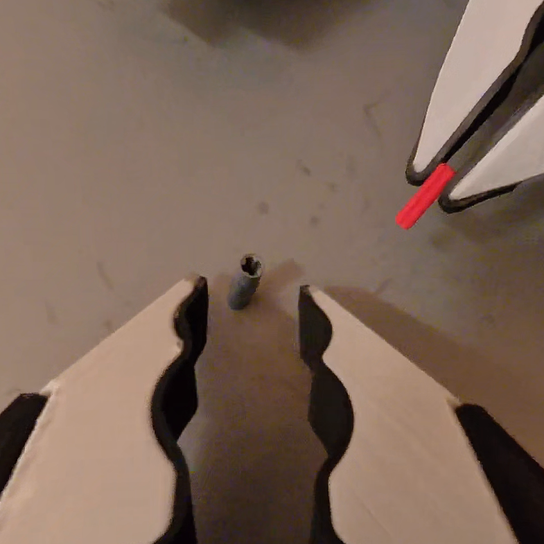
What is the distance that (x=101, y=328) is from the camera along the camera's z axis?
0.500ft

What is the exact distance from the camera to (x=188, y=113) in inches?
7.39

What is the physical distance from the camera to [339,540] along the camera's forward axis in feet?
0.22

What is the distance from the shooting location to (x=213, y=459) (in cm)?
14.4

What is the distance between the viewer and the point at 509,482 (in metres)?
0.08

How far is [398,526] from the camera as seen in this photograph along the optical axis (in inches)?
2.73
